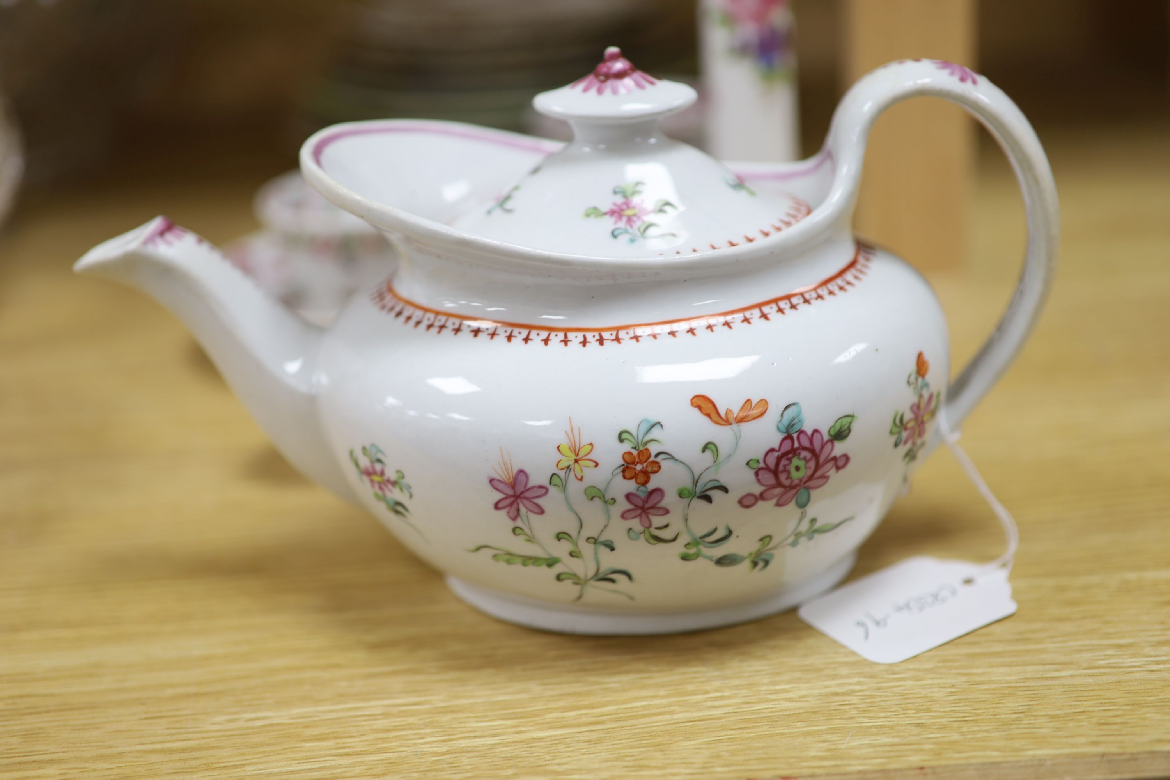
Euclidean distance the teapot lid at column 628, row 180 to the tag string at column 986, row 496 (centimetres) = 14.4
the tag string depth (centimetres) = 48.6
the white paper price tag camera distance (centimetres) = 44.5
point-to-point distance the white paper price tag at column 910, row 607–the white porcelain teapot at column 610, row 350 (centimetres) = 11.0
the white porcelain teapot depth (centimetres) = 40.2
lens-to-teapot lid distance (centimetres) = 42.3
